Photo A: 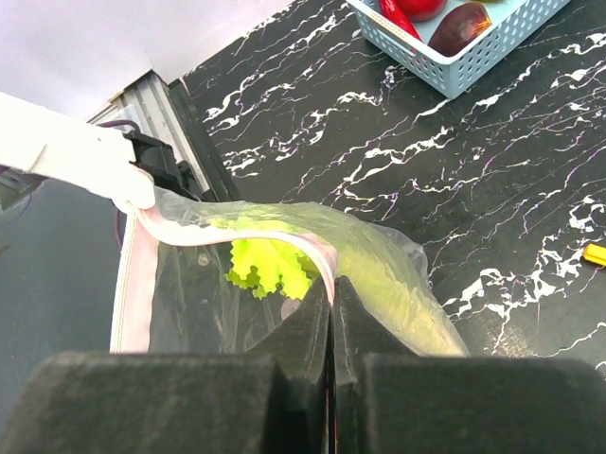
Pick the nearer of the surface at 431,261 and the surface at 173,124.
The surface at 431,261
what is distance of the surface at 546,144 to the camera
~462 millimetres
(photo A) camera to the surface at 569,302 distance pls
~392 millimetres
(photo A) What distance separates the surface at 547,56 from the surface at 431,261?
~313 millimetres
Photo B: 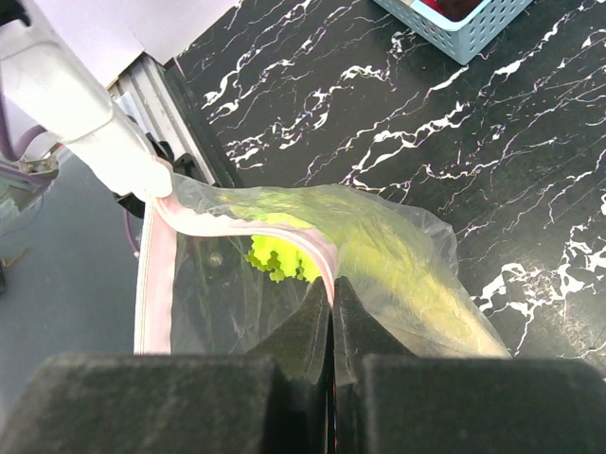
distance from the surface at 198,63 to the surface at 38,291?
~450 millimetres
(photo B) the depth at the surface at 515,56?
~450 millimetres
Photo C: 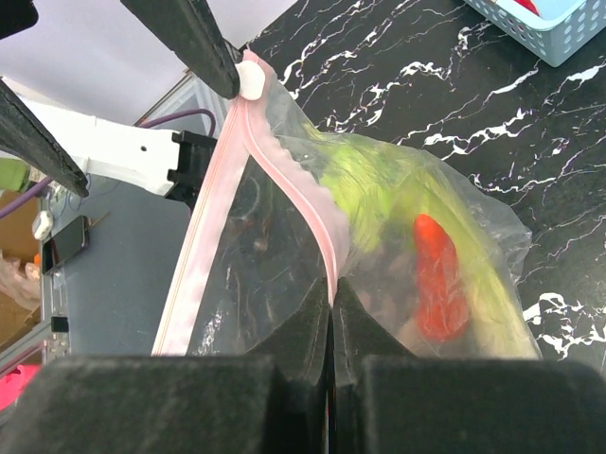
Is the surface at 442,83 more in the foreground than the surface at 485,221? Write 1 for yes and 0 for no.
0
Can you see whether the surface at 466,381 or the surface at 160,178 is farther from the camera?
The surface at 160,178
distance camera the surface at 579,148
~379 millimetres
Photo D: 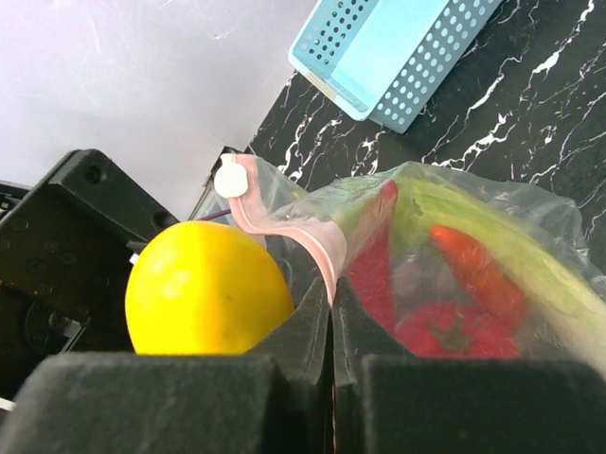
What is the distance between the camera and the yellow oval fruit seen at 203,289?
~131 millimetres
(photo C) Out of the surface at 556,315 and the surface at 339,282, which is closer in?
The surface at 339,282
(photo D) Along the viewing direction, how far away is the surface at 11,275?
~165 millimetres
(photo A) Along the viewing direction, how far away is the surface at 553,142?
~459 millimetres
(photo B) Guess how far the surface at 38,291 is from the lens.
~695 millimetres
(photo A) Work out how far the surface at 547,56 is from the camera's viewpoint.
~505 millimetres
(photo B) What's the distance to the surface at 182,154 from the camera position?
~631 millimetres
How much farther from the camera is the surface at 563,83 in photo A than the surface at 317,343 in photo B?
397 millimetres
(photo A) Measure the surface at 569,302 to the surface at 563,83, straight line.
~276 millimetres
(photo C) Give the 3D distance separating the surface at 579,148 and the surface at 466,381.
~441 millimetres
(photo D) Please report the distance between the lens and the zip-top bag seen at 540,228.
~367 millimetres
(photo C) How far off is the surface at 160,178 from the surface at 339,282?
~386 millimetres
